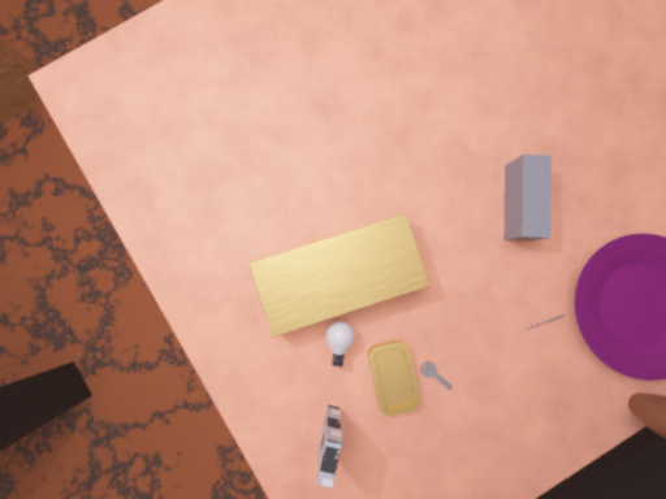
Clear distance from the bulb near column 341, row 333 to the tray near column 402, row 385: 2.7 centimeters
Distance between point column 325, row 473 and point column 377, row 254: 25.4 centimeters
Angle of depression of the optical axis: 86°
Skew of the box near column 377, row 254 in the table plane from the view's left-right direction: 18°
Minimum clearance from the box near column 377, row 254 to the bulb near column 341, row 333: 1.0 centimeters
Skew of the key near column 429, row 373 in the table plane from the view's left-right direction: 40°
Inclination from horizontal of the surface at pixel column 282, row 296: 0°
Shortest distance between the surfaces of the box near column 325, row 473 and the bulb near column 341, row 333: 5.8 centimeters
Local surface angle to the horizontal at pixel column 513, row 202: 90°
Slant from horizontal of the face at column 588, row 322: 11°
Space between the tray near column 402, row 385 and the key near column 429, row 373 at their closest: 1.1 centimeters
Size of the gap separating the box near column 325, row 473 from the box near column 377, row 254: 11.6 centimeters
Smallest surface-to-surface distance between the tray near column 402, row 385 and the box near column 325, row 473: 5.2 centimeters
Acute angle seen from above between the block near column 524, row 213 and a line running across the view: 87°
